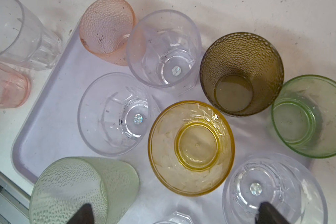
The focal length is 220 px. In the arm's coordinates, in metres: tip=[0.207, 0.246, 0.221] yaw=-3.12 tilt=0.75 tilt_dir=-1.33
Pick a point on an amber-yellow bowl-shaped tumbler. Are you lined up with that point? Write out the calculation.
Amber-yellow bowl-shaped tumbler: pixel (190, 148)
Where the gripper would land, going straight down: (201, 172)
Gap right in the picture ≈ -0.014 m
Gap up in the picture ≈ 0.029 m
Picture right, in the arm's axes = (cos(yaw), sin(yaw)) = (cos(-3.12), sin(-3.12)) = (-1.000, -0.022)
Picture up, in the arm's axes = (-sin(yaw), cos(yaw)) = (0.022, -1.000)
Move = gap right × picture right + gap up × picture up = -0.014 × (-1.000, -0.022) + 0.029 × (0.022, -1.000) = (0.015, -0.029) m
Target = tip + move = (0.207, 0.246) + (0.015, -0.029) = (0.222, 0.217) m
Length of the move = √(0.015² + (-0.029)²) = 0.033 m
Lined up (within 0.02 m)? 0.033 ≥ 0.02, so no
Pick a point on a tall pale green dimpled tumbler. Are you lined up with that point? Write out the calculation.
Tall pale green dimpled tumbler: pixel (73, 182)
Where the gripper would land, going straight down: (201, 172)
Gap right in the picture ≈ -0.108 m
Gap up in the picture ≈ 0.000 m
Picture right, in the arm's axes = (cos(yaw), sin(yaw)) = (cos(-3.12), sin(-3.12)) = (-1.000, -0.022)
Picture up, in the arm's axes = (-sin(yaw), cos(yaw)) = (0.022, -1.000)
Move = gap right × picture right + gap up × picture up = -0.108 × (-1.000, -0.022) + 0.000 × (0.022, -1.000) = (0.108, 0.002) m
Target = tip + move = (0.207, 0.246) + (0.108, 0.002) = (0.315, 0.248) m
Length of the move = √(0.108² + 0.002²) = 0.108 m
Lined up (within 0.02 m)? 0.108 ≥ 0.02, so no
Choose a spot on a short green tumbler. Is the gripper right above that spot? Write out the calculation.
Short green tumbler: pixel (315, 115)
Where the gripper would land, going straight down: (201, 172)
Gap right in the picture ≈ 0.138 m
Gap up in the picture ≈ 0.063 m
Picture right, in the arm's axes = (cos(yaw), sin(yaw)) = (cos(-3.12), sin(-3.12)) = (-1.000, -0.022)
Picture up, in the arm's axes = (-sin(yaw), cos(yaw)) = (0.022, -1.000)
Move = gap right × picture right + gap up × picture up = 0.138 × (-1.000, -0.022) + 0.063 × (0.022, -1.000) = (-0.137, -0.066) m
Target = tip + move = (0.207, 0.246) + (-0.137, -0.066) = (0.070, 0.180) m
Length of the move = √((-0.137)² + (-0.066)²) = 0.152 m
Lined up (within 0.02 m)? 0.152 ≥ 0.02, so no
